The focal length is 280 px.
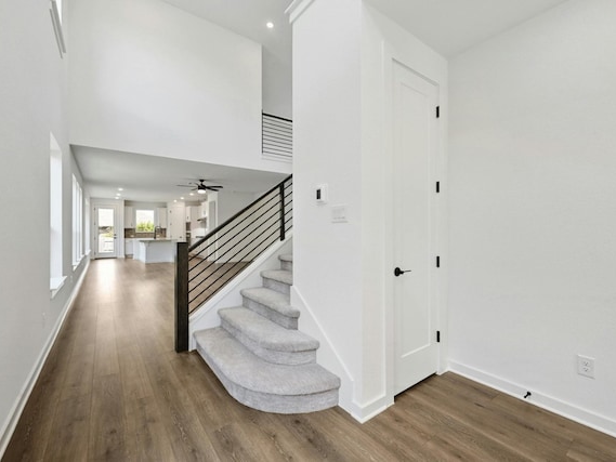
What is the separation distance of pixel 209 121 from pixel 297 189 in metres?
3.43

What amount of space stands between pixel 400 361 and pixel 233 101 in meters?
5.15

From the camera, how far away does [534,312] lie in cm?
204

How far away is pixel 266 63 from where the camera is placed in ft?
20.6

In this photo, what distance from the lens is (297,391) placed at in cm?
189

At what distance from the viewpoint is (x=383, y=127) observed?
1.98 m

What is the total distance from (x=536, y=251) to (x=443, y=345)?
109 centimetres

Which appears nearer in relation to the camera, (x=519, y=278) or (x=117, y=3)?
(x=519, y=278)

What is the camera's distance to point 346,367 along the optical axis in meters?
1.95

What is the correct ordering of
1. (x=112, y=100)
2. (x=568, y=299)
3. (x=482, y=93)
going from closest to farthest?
1. (x=568, y=299)
2. (x=482, y=93)
3. (x=112, y=100)

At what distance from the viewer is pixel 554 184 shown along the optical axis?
76.3 inches

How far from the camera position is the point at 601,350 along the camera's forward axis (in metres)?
1.75

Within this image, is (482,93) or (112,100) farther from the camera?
(112,100)

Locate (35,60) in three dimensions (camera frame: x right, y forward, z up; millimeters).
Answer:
(-2124, 2182, 1333)

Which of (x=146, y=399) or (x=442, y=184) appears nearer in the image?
(x=146, y=399)

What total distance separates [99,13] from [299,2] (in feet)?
12.2

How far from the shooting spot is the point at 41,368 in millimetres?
2420

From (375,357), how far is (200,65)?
5.40m

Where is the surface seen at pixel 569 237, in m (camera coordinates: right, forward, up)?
(1.78, 1.87, -0.04)

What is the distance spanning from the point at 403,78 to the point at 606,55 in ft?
3.98

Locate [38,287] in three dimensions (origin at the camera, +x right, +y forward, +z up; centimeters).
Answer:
(-220, 229, -46)

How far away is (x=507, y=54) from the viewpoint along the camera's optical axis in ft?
7.10

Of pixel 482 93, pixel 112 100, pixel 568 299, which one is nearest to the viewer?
pixel 568 299
